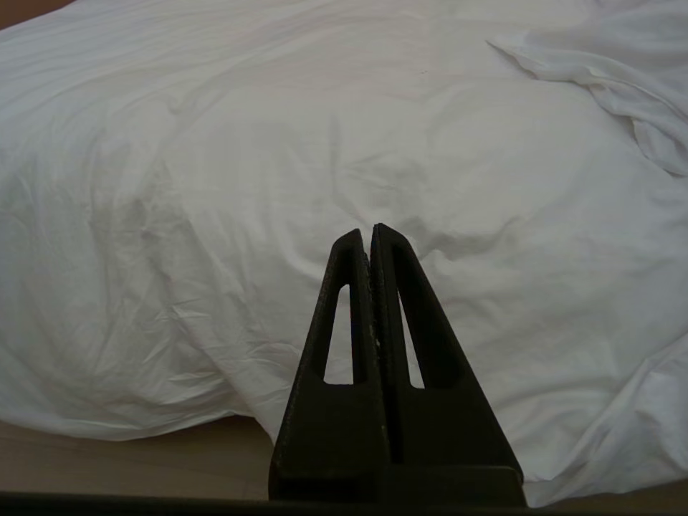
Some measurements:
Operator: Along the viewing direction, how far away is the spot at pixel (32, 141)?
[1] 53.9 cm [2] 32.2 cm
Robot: 1
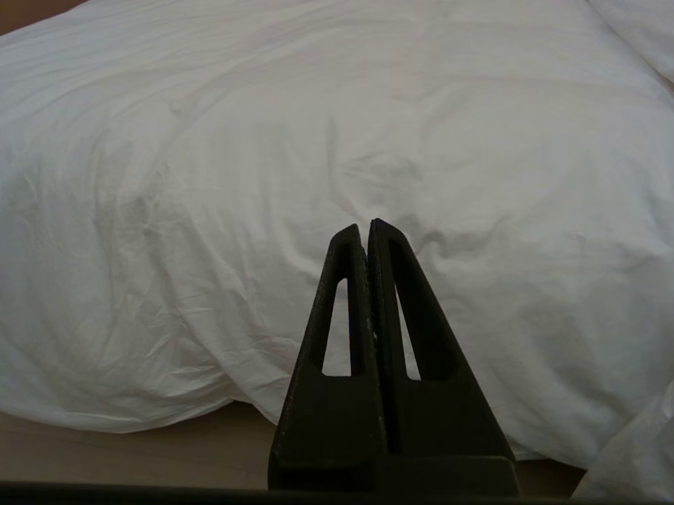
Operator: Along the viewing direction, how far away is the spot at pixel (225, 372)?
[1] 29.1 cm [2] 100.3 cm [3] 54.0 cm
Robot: 3
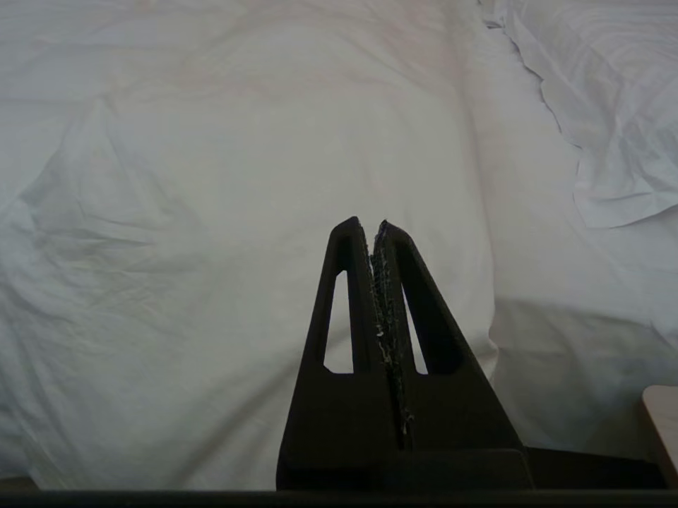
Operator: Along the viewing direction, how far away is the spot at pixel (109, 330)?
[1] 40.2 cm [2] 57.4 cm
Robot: 1
